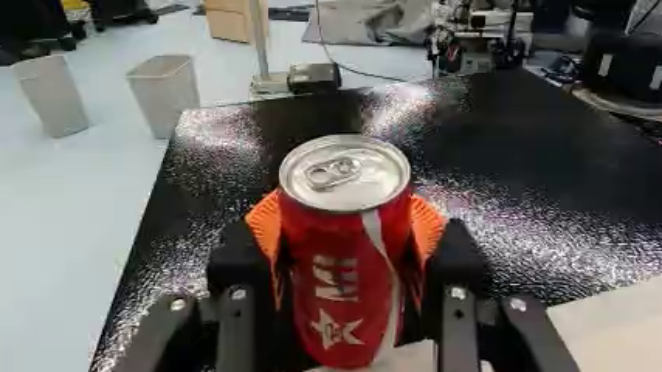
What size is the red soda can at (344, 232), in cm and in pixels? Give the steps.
Physical size ≈ 11.4 cm
Edges: (344, 135), (344, 368)
Size in the image = 368 - 135 = 233 px
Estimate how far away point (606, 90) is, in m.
1.393
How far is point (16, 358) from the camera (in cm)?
99.9
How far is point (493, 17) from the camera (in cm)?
214.6
